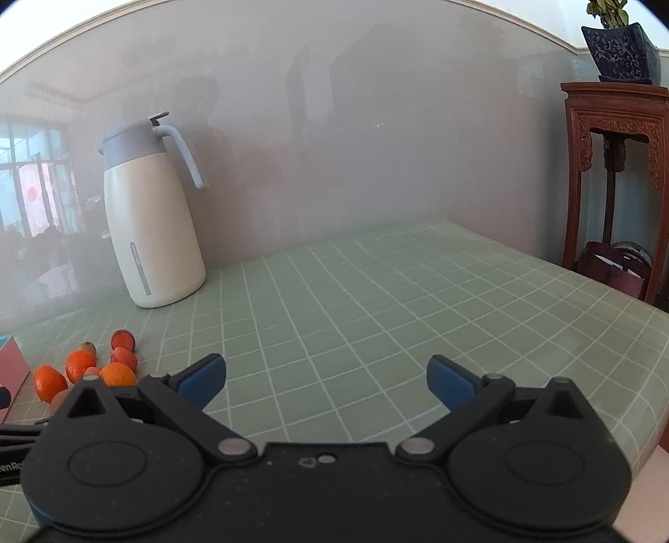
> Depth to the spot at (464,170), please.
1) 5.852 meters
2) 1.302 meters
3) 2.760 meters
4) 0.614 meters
4
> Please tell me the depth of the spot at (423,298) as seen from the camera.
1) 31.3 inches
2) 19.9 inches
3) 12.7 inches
3
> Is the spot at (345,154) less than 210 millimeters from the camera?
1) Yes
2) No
2
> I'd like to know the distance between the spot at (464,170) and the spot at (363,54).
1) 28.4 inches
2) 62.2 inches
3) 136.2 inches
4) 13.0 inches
4
